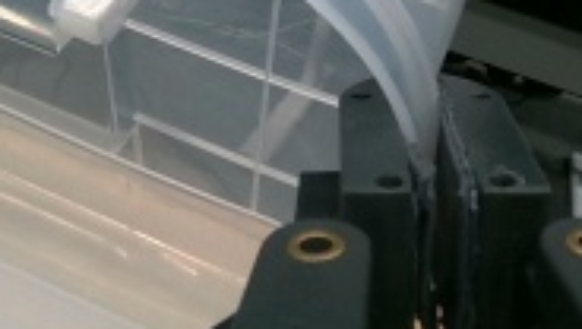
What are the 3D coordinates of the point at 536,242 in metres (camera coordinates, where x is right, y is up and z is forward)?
(0.028, -0.009, 0.077)

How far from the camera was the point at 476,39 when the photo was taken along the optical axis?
1601mm

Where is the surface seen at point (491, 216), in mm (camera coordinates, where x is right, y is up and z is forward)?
(23, -6, 77)

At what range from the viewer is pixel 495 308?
8.1 cm

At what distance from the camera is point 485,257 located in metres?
0.079

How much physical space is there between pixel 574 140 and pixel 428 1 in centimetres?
191.8

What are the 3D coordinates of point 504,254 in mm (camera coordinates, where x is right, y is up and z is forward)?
(25, -10, 78)

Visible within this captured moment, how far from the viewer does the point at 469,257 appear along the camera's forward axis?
8.1cm

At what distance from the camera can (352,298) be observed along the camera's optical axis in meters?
0.066

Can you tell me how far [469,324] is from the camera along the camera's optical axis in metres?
0.083

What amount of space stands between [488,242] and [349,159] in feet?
0.067

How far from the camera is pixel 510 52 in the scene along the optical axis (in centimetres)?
159.3

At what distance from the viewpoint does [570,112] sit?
6.503 ft

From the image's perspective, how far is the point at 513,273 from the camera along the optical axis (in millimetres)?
79
